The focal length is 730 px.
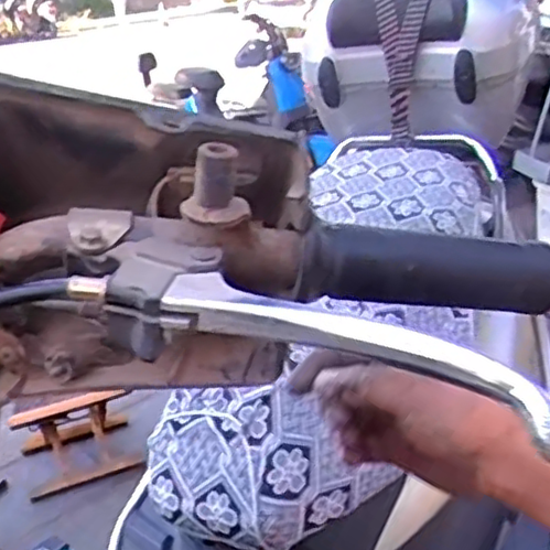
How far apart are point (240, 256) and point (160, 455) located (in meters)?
0.474

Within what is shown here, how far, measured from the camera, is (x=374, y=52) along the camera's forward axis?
1.195 meters

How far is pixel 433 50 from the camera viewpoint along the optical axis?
1145mm

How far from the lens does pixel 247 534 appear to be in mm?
666

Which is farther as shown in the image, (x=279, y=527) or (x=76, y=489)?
(x=76, y=489)

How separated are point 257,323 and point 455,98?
3.442ft

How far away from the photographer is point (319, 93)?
1240 millimetres

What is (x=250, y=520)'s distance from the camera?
663 mm

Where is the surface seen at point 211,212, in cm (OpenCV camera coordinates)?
(-2.4, -2.3, 26.7)

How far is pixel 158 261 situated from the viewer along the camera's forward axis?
267 mm

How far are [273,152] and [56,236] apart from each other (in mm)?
92

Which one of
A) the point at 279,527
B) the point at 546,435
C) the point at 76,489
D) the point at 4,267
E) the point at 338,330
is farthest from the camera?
the point at 76,489

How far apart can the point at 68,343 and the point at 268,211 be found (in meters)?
0.105

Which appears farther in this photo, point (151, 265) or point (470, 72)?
point (470, 72)

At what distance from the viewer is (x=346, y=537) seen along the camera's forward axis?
2.449ft

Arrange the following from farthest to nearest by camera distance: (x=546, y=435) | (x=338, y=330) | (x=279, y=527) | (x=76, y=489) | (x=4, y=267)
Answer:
(x=76, y=489) > (x=279, y=527) > (x=4, y=267) > (x=338, y=330) > (x=546, y=435)

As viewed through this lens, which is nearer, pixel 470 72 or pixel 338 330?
pixel 338 330

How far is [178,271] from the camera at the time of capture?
0.263 meters

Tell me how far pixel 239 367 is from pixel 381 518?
1.617 feet

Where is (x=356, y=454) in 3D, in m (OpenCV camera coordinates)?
(0.054, 0.119, 0.487)

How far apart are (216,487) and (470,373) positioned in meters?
0.483

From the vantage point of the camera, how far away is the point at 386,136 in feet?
4.189

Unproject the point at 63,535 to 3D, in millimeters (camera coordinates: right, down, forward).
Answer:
(-531, 652, 1836)
